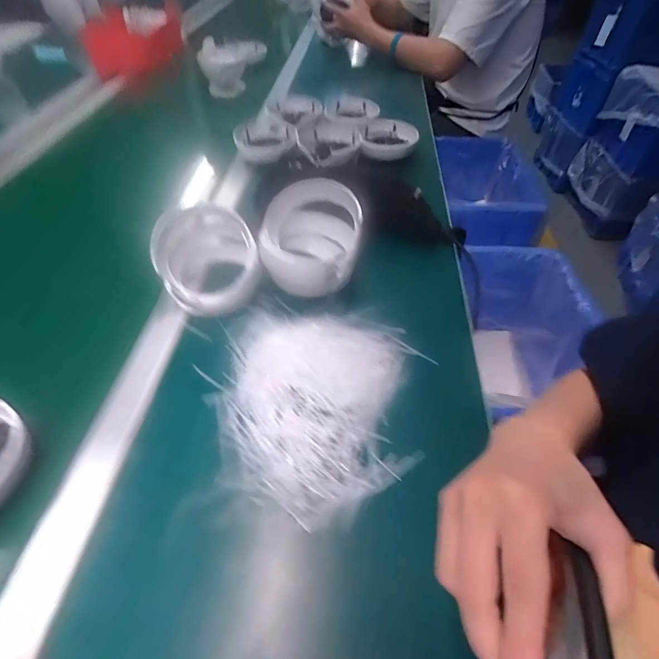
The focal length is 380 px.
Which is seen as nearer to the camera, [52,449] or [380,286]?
[380,286]

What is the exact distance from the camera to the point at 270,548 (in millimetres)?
334

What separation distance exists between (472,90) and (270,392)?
1.193 metres

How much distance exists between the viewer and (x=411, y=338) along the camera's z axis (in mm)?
451

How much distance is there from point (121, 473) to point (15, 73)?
1.354 m

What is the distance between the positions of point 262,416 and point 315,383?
0.207ft

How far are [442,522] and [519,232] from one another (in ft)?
3.218

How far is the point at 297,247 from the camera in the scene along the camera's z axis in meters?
0.543

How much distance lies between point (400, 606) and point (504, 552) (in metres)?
0.198

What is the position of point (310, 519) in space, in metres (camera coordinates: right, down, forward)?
(-0.016, 0.162, 0.325)

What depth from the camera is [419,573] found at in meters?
0.329

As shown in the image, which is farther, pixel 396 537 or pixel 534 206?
pixel 534 206

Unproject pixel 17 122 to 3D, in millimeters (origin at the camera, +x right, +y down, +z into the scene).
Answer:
(-950, -629, 1159)

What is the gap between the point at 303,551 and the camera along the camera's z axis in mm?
335

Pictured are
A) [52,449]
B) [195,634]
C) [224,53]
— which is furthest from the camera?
[224,53]

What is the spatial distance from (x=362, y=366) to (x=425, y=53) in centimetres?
99.9

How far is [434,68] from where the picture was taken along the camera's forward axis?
106.4 cm

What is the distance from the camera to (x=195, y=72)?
109.0cm

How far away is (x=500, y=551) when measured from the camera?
0.569 feet

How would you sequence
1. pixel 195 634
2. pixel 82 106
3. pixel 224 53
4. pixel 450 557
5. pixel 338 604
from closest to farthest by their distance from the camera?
1. pixel 450 557
2. pixel 195 634
3. pixel 338 604
4. pixel 224 53
5. pixel 82 106

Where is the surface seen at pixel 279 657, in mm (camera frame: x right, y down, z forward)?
(-38, 249, 289)

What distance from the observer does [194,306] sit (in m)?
0.475
